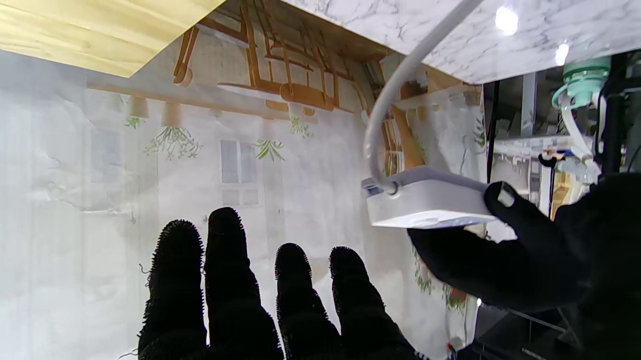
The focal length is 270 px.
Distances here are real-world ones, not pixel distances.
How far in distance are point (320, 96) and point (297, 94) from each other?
7.7 centimetres

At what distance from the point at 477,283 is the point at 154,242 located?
51.1 cm

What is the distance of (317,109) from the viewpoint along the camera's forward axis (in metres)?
0.76

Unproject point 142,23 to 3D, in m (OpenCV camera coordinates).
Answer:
(-0.130, -0.122, 0.207)

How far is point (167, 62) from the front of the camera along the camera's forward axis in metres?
0.54

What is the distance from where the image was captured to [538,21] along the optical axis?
492 millimetres

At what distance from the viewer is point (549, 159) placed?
2.58 meters

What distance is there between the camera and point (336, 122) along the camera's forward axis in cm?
79.7

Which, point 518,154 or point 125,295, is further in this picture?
point 518,154

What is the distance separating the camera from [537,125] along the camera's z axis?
2056 millimetres

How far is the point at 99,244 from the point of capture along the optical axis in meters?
0.46

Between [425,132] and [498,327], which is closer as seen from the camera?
[425,132]

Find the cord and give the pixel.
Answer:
(381, 110)

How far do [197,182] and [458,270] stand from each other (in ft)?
1.61

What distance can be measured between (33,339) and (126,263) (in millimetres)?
153

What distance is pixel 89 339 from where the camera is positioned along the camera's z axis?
435 millimetres

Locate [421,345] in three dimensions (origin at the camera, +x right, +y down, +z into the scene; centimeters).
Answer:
(40.1, 60.5, 101.0)

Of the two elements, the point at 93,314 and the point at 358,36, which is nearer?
the point at 93,314
